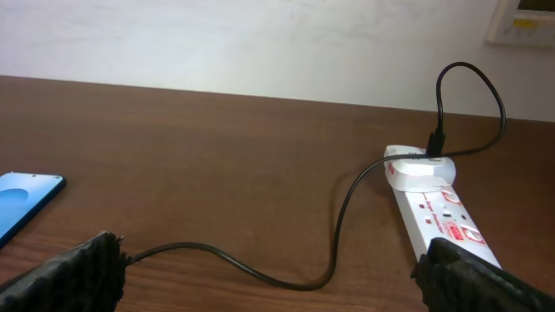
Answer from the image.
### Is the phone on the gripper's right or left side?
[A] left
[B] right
[A] left

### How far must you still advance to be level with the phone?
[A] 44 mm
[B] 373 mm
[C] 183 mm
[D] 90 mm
[C] 183 mm

